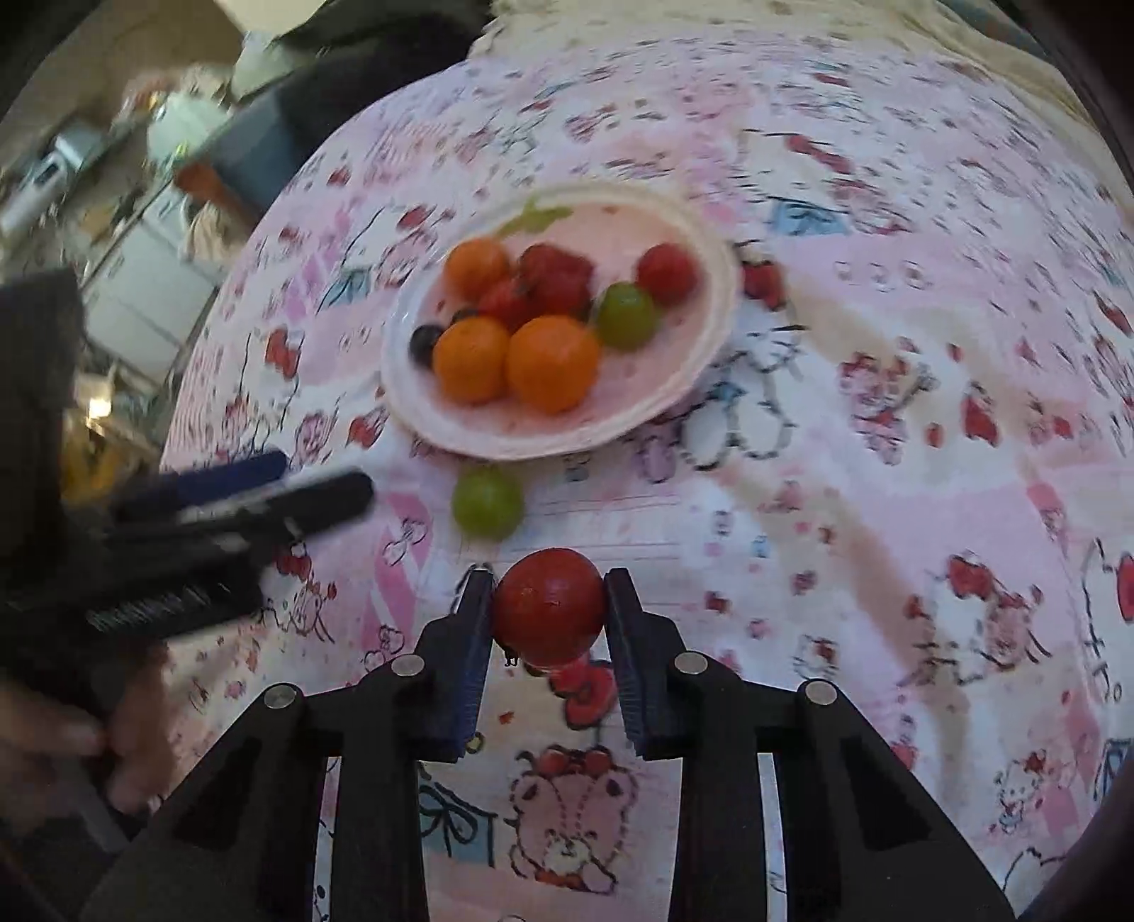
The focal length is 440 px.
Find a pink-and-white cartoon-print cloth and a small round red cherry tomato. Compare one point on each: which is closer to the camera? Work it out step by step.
Pink-and-white cartoon-print cloth: pixel (885, 496), depth ~ 13.5 cm
Small round red cherry tomato: pixel (548, 605), depth ~ 10.3 cm
Depths: 10.3 < 13.5
Closer to the camera: small round red cherry tomato
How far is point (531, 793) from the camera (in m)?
0.13
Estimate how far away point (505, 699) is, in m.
0.16
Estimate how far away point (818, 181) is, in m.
0.20
